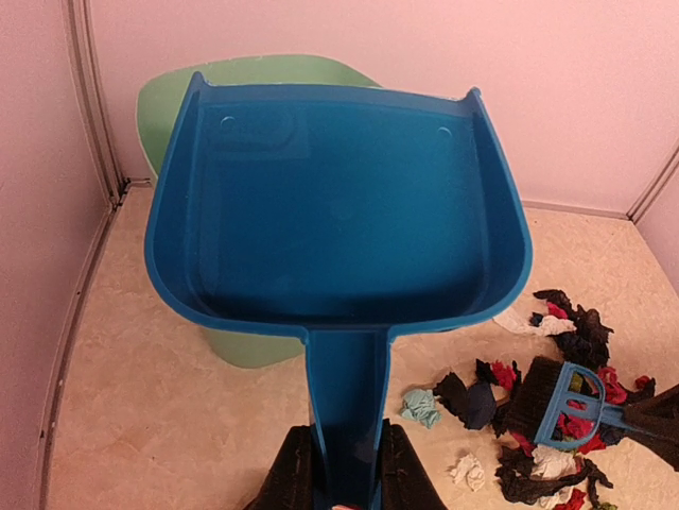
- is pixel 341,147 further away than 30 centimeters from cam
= No.
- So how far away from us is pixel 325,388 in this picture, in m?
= 0.080
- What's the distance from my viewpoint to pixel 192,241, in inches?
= 4.3
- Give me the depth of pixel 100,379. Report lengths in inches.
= 13.7
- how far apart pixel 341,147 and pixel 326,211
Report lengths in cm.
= 2.4
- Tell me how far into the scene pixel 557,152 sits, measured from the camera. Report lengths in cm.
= 62.2
